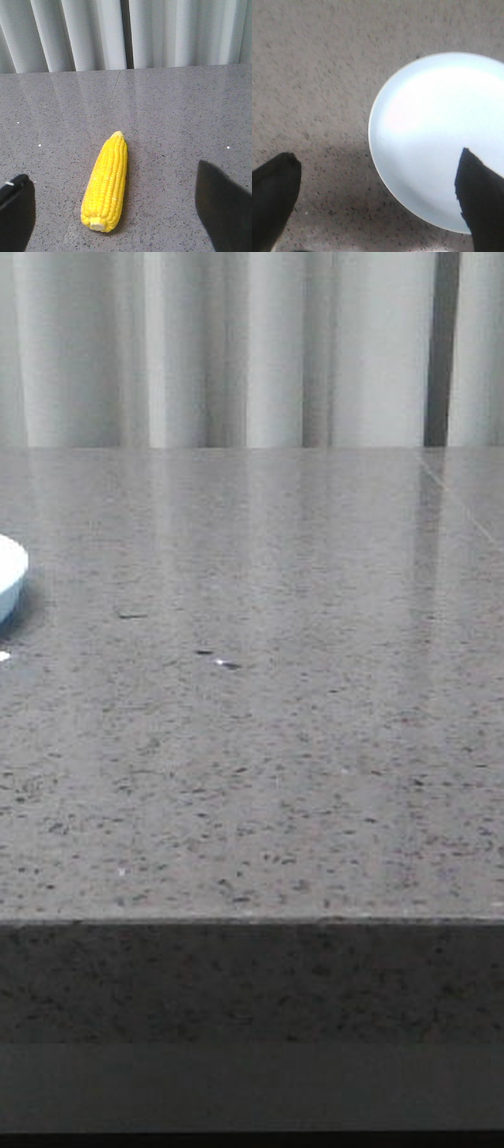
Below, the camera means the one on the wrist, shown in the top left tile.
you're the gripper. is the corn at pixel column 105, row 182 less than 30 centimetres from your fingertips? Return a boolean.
true

